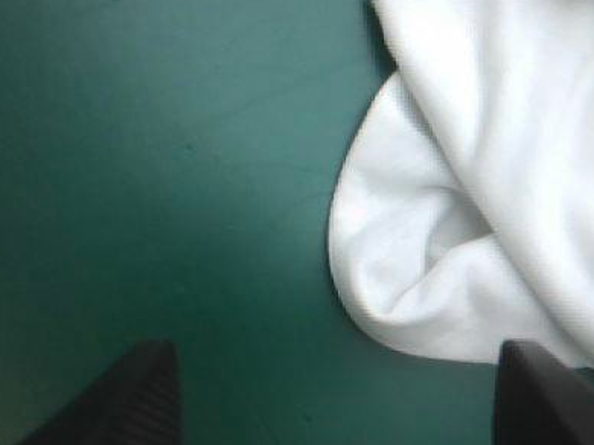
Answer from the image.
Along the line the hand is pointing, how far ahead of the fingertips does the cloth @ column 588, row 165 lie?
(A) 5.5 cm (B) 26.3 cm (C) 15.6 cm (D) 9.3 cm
D

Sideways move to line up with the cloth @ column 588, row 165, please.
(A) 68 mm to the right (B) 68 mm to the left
A

